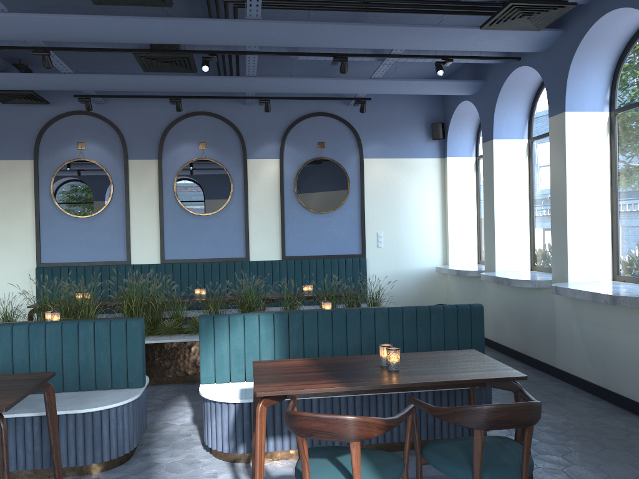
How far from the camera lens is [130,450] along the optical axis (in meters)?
3.79

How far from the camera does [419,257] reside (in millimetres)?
8676

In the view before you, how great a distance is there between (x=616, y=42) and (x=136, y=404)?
206 inches

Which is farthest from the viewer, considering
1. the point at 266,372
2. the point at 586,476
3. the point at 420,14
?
the point at 420,14

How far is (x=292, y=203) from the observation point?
8.40m

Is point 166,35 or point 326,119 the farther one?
point 326,119

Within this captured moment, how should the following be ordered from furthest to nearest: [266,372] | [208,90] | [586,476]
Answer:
[208,90], [586,476], [266,372]

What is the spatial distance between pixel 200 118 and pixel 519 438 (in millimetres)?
6676

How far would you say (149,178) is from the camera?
8.11 metres

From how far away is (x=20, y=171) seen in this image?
7.88 metres

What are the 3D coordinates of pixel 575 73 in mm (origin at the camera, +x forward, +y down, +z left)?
(5377, -1616, -2489)

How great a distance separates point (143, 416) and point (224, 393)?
2.47 feet

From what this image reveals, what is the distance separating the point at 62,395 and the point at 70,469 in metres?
0.51

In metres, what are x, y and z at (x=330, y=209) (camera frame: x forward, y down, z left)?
(8.47, -0.45, -0.17)

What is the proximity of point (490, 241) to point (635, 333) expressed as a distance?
9.08 feet

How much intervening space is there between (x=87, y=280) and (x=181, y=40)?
4211mm

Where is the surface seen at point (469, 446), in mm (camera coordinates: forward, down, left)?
(2680, 1005, -727)

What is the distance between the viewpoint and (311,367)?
10.7 ft

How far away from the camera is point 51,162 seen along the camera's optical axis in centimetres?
793

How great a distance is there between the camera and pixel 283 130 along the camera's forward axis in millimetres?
8375

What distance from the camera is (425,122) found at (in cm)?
867

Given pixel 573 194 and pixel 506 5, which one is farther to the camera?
pixel 573 194

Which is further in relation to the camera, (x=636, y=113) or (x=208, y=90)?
(x=208, y=90)
